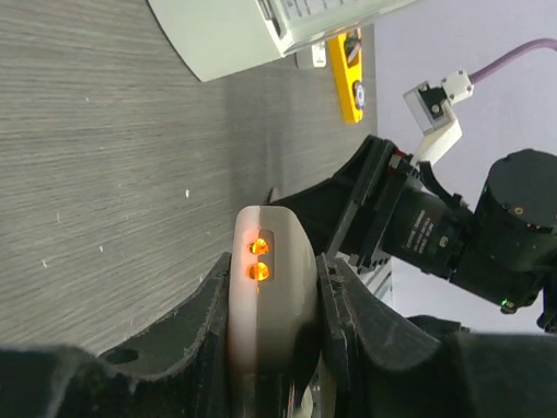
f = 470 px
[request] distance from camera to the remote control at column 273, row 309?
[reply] approximately 11 cm
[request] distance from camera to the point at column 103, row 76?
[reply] approximately 26 cm
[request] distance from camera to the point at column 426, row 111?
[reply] approximately 35 cm
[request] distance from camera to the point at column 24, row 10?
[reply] approximately 21 cm
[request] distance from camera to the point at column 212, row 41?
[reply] approximately 30 cm
